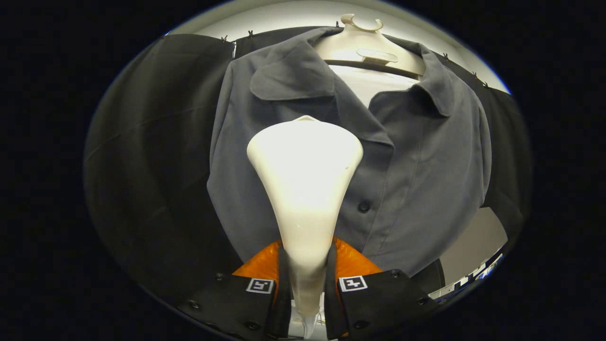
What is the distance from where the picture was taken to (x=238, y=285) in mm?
56

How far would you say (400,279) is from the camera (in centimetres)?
5.4

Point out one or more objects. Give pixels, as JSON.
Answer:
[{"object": "garment steamer", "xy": [305, 189]}, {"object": "shirt", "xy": [407, 189]}, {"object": "hanger", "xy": [364, 45]}, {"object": "button", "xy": [363, 206]}]
